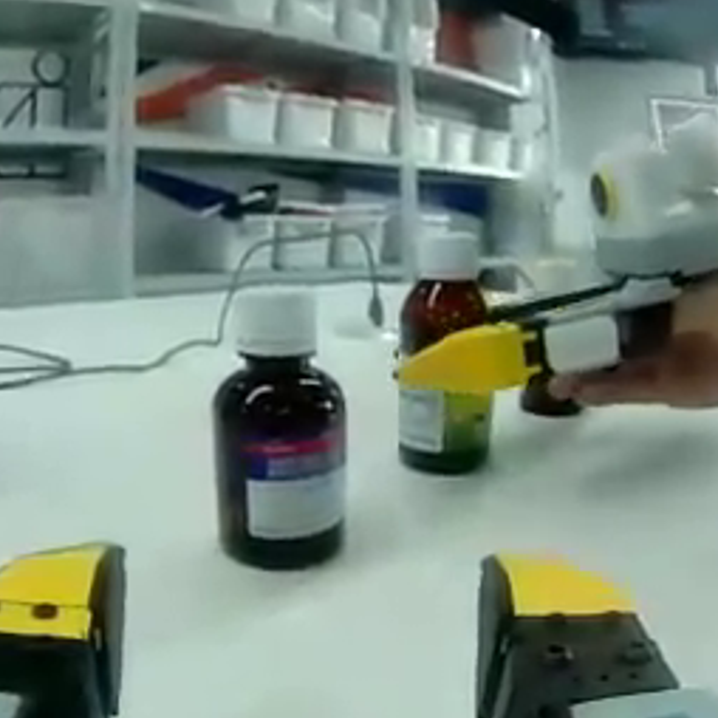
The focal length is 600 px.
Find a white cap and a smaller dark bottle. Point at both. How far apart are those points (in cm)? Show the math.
White cap: at (278, 320), depth ≈ 22.1 cm
Smaller dark bottle: at (278, 408), depth ≈ 21.4 cm
Offset across the image ≈ 3.1 cm
Depth offset = 22.1 − 21.4 = 0.7 cm
Distance = √(offset across the image² + depth offset²) = √(3.1² + 0.7²) = 3.2 cm
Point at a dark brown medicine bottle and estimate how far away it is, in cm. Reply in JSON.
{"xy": [442, 422], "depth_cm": 29.2}
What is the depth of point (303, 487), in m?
0.215
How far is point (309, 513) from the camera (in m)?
0.217
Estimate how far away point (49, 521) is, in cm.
25.2
